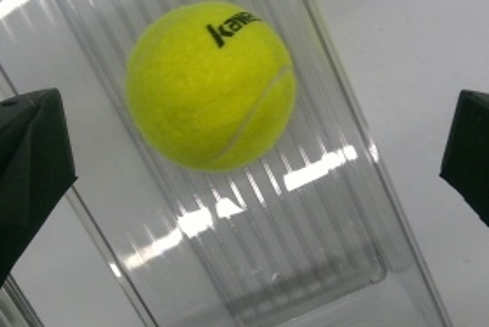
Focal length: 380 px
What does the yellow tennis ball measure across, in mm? 66 millimeters.
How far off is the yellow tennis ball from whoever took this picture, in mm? 133 millimeters.
